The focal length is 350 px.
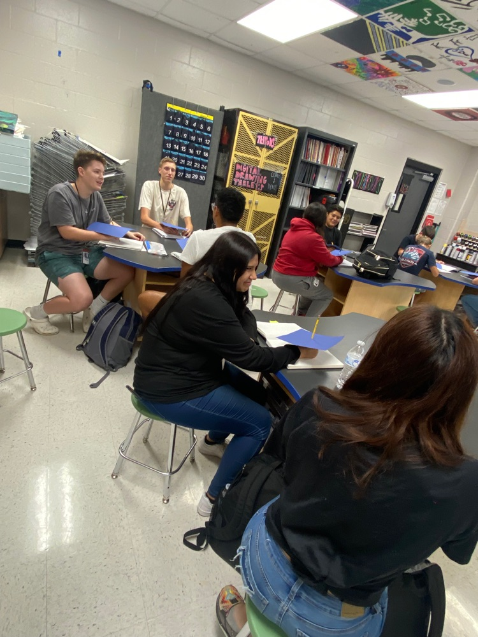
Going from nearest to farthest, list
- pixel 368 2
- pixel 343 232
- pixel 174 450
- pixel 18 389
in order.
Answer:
pixel 174 450, pixel 18 389, pixel 368 2, pixel 343 232

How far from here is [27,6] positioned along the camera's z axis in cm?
331

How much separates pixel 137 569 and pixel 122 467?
1.57 ft

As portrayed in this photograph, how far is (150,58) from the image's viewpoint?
12.6 ft

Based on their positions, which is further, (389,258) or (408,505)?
(389,258)

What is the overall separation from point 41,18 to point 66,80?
0.51 metres

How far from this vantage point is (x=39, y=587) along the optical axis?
1200mm

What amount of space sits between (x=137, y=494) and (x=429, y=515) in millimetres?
1307

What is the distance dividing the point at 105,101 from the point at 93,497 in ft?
13.1

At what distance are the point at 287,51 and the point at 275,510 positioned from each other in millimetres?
4481

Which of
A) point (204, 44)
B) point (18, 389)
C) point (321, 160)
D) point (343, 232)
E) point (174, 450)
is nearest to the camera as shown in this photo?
point (174, 450)

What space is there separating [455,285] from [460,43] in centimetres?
256

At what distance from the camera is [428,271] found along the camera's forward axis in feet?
14.6

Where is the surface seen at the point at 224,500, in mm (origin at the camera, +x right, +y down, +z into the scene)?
(-46, 557, 1084)

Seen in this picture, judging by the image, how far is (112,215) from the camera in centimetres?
411

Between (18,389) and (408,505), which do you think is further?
(18,389)

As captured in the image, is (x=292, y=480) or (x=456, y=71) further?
(x=456, y=71)

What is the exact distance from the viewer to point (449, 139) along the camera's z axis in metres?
6.15

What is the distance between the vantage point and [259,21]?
10.6ft

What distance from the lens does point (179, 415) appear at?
4.60 feet

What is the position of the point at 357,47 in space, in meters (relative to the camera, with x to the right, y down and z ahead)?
(1.10, -2.53, 3.30)

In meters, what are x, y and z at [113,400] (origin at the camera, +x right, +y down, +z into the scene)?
(-0.76, 0.50, 2.13)

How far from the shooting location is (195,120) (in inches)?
156
